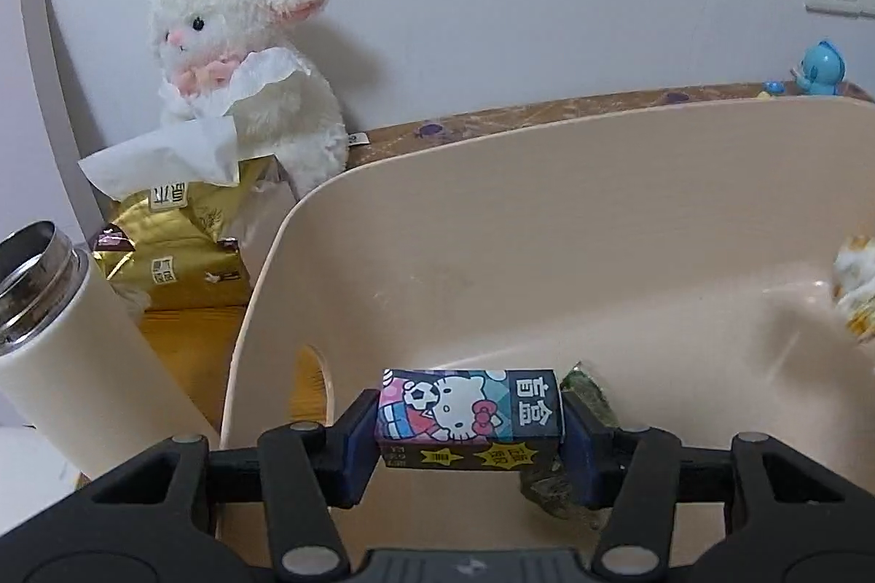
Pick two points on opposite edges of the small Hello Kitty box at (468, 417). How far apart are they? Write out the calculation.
Real size ≈ 2.5 cm
Opposite edges: (468, 468), (469, 370)
Size in pixels = sqrt((469 - 468)^2 + (468 - 370)^2) = 98 px
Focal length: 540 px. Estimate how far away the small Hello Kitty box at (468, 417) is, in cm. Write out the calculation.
Distance from the camera = focal length * real size / size in pixels = 540 * 2.5 / 98 = 13.8 cm
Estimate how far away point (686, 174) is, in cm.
23.6
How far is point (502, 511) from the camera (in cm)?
21.4
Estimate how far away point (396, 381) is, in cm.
13.5
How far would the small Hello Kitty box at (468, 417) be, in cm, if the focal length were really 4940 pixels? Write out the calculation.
Distance from the camera = focal length * real size / size in pixels = 4940 * 2.5 / 98 = 126.0 cm
